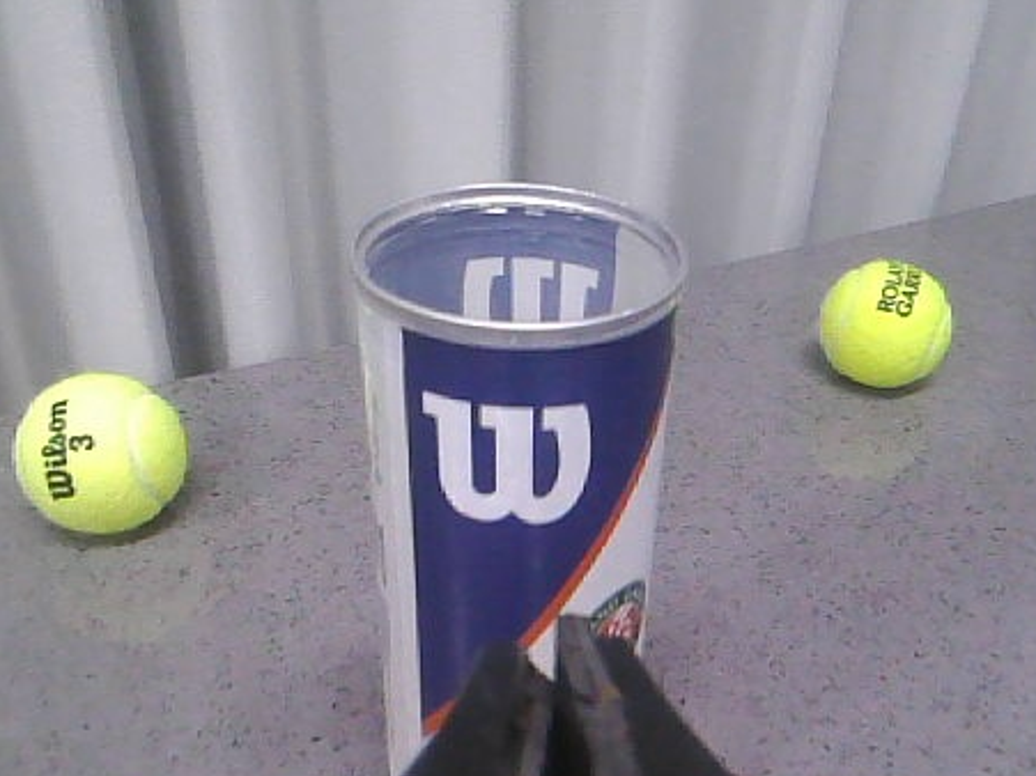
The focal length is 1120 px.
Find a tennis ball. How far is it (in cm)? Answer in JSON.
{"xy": [99, 451], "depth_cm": 45.0}
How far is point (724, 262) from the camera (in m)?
0.79
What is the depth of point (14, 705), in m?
0.41
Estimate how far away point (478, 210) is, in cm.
27.6
